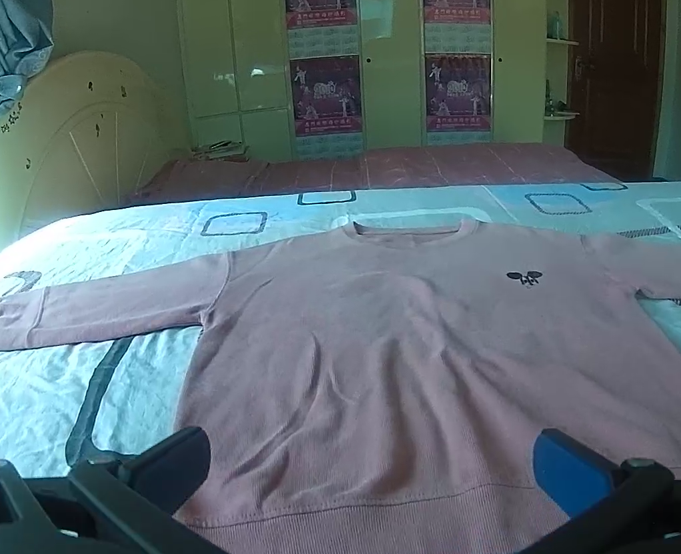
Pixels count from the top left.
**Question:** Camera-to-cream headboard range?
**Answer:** around 142.3 cm

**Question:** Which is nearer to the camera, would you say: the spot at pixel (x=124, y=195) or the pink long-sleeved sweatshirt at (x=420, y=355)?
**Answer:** the pink long-sleeved sweatshirt at (x=420, y=355)

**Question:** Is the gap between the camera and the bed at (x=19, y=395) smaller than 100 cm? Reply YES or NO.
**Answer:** YES

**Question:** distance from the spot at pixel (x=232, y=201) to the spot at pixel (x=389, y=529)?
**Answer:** around 75.9 cm

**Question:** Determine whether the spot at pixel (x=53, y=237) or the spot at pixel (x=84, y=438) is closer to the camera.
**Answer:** the spot at pixel (x=84, y=438)

